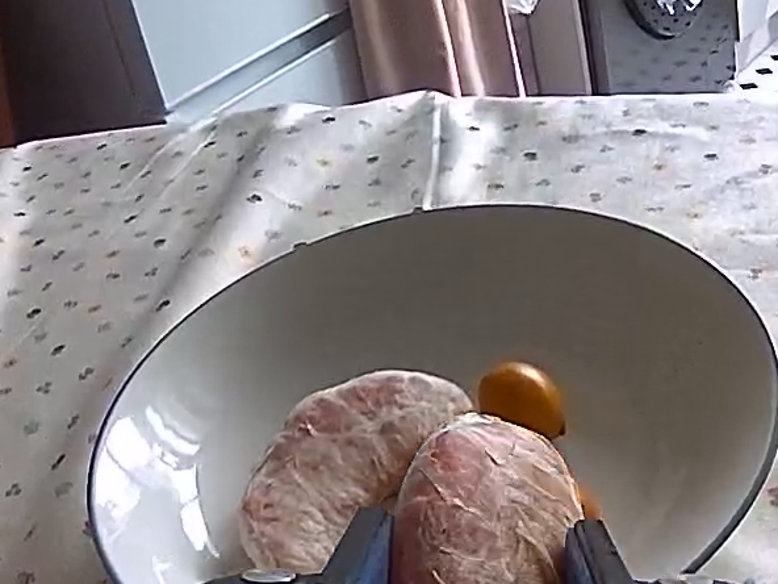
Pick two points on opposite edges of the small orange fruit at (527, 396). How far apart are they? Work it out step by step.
Physical span: about 2.8 cm
Endpoints: (481, 378), (564, 411)
Span in the image = sqrt((564 - 481)^2 + (411 - 378)^2) = 89 px
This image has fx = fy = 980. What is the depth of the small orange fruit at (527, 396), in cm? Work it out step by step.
Depth = focal length * physical span / span in the image = 980 * 2.8 / 89 = 30.8 cm
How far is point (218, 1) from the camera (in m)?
1.119
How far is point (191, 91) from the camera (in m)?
1.118
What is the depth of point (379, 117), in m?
0.551
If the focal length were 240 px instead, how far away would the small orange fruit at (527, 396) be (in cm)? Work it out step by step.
Depth = focal length * physical span / span in the image = 240 * 2.8 / 89 = 7.6 cm
